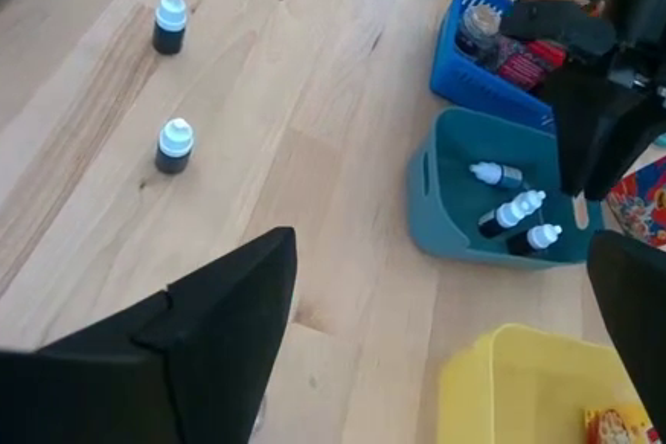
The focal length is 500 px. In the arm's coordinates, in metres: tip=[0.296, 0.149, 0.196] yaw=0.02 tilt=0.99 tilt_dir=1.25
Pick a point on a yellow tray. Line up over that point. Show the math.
Yellow tray: at (523, 382)
Where the gripper would land: (247, 380)
Offset right in the picture ≈ 0.195 m
Offset up in the picture ≈ 0.012 m
Picture right, in the arm's axes = (cos(yaw), sin(yaw)) = (cos(0.02), sin(0.02)) = (1.000, 0.020)
Picture up, in the arm's axes = (-sin(yaw), cos(yaw)) = (-0.020, 1.000)
Move = offset right * picture right + offset up * picture up = 0.195 * (1.000, 0.020) + 0.012 * (-0.020, 1.000) = (0.195, 0.016) m
Goal = tip + move = (0.296, 0.149) + (0.195, 0.016) = (0.491, 0.165) m
Length of the move = sqrt(0.195^2 + 0.016^2) = 0.196 m
Lined up before moving (within 0.02 m)? 0.196 >= 0.02, so no
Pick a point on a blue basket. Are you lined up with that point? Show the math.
Blue basket: at (467, 84)
Where the gripper would land: (247, 380)
Offset right in the picture ≈ 0.139 m
Offset up in the picture ≈ 0.238 m
Picture right, in the arm's axes = (cos(yaw), sin(yaw)) = (cos(0.02), sin(0.02)) = (1.000, 0.020)
Picture up, in the arm's axes = (-sin(yaw), cos(yaw)) = (-0.020, 1.000)
Move = offset right * picture right + offset up * picture up = 0.139 * (1.000, 0.020) + 0.238 * (-0.020, 1.000) = (0.134, 0.241) m
Goal = tip + move = (0.296, 0.149) + (0.134, 0.241) = (0.430, 0.390) m
Length of the move = sqrt(0.134^2 + 0.241^2) = 0.276 m
Lined up (within 0.02 m)? 0.276 >= 0.02, so no
